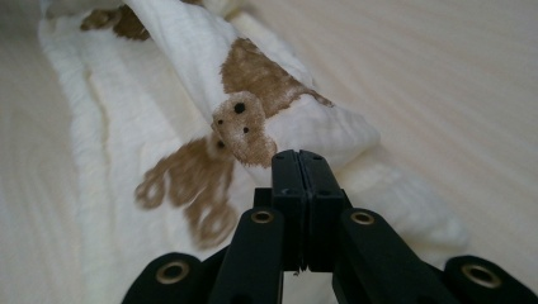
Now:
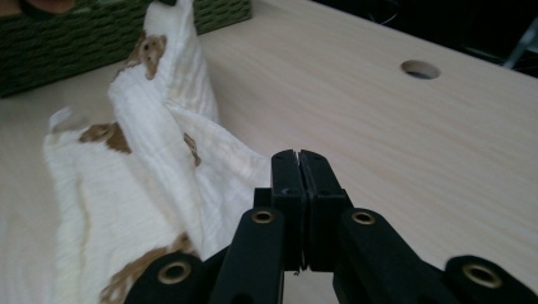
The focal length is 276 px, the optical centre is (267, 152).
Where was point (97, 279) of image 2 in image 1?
[126, 176]
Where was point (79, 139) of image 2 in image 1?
[80, 27]
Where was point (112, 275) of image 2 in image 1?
[145, 172]
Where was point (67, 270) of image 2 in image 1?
[90, 167]
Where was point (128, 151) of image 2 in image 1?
[141, 38]
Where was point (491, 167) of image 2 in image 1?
out of view
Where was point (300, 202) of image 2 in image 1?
on the gripper
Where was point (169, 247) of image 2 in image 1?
[208, 141]
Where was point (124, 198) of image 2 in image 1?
[146, 88]
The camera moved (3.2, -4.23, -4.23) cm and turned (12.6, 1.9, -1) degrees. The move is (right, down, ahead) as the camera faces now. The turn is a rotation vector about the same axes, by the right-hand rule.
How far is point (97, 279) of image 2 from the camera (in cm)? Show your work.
Same point in image 1: (126, 176)
Lens distortion: small
Without the rotation = (126, 176) rotated by (-12.6, -1.9, 1) degrees = (107, 238)
Parallax in y = 238 − 279 = -41 px
Pixels from centre = 238 − 152 = 86 px
Depth = (focal length × move down − pixels from centre × move ahead) / parallax = (276 × (-4.23) − 86 × (-4.23)) / (-41) = (-1167.48 − (-363.78)) / (-41) = -803.7 / (-41) = 19.6 cm
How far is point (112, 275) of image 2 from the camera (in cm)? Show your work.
Same point in image 1: (145, 172)
Lens distortion: small
Without the rotation = (145, 172) rotated by (-12.6, -1.9, 1) degrees = (128, 233)
Parallax in y = 233 − 275 = -42 px
Pixels from centre = 233 − 152 = 81 px
Depth = (focal length × move down − pixels from centre × move ahead) / parallax = (276 × (-4.23) − 81 × (-4.23)) / (-42) = (-1167.48 − (-342.63)) / (-42) = -824.85 / (-42) = 19.6 cm
